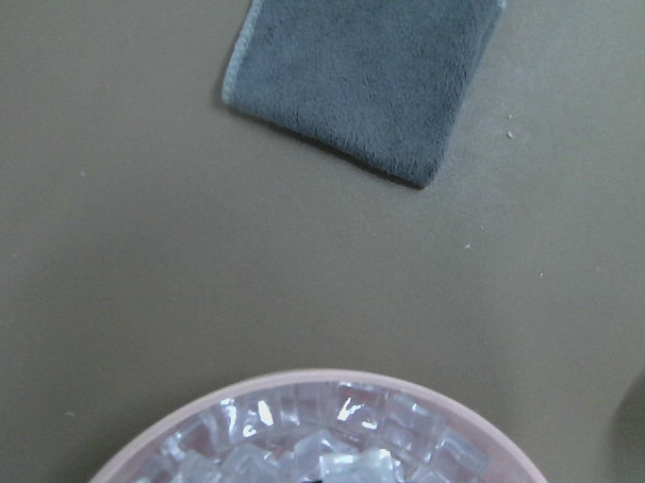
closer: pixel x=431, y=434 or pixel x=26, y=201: pixel x=431, y=434
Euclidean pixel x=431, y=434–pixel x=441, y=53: 19.4cm
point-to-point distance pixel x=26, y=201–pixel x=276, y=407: 17.1cm
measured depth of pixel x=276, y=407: 18.5cm
